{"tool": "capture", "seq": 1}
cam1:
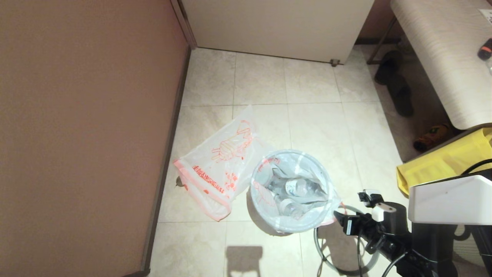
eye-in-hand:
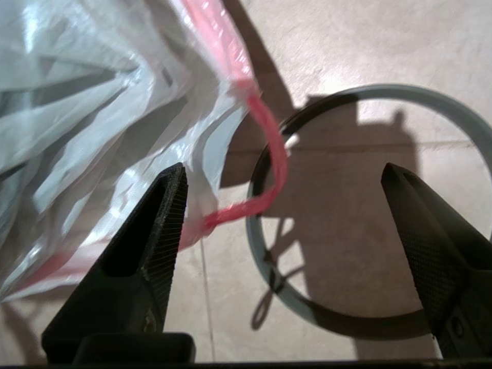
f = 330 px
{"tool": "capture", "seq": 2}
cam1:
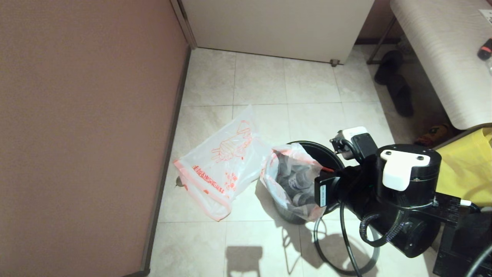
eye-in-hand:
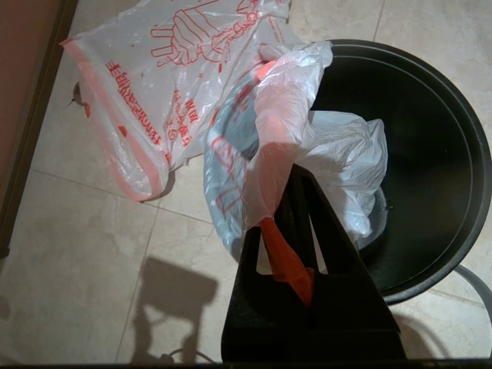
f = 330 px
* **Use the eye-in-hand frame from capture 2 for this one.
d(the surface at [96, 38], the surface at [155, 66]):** 13.1 centimetres
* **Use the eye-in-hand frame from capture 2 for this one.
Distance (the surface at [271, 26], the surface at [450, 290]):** 52.7 centimetres
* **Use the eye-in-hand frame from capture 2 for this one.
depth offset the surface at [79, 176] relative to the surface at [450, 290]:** 15.3 centimetres
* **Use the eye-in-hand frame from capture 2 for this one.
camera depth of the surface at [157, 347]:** 61.3 centimetres
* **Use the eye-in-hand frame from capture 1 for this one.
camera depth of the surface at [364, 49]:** 29.5 centimetres
